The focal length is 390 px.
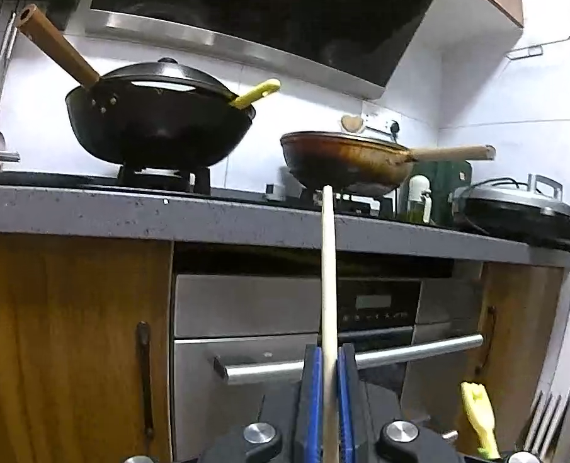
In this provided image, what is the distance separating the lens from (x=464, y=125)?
1262mm

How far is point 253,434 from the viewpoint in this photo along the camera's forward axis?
79mm

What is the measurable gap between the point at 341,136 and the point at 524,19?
2.996 ft

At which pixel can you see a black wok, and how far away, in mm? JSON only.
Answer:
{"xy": [158, 122], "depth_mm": 554}

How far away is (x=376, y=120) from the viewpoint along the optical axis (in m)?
1.23

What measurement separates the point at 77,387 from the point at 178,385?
0.12m

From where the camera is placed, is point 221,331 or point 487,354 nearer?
point 221,331

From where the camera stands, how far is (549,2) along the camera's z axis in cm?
90.2

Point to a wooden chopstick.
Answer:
(328, 292)

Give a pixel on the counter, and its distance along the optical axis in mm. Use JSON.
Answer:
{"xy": [79, 217], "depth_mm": 342}

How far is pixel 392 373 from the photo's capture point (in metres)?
0.59

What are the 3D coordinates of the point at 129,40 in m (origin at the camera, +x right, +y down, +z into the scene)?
(-0.409, -0.495, 0.858)

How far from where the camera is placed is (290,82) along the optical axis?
108.3 centimetres

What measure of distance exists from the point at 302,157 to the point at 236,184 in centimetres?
27.0

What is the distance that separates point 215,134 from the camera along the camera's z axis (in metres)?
0.63

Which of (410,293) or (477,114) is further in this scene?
(477,114)

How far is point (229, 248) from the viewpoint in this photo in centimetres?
48.7

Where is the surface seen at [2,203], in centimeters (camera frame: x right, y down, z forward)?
(-27.5, -3.3, 30.2)

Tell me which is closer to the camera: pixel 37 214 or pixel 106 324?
pixel 37 214

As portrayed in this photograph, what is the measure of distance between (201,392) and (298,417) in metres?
0.40
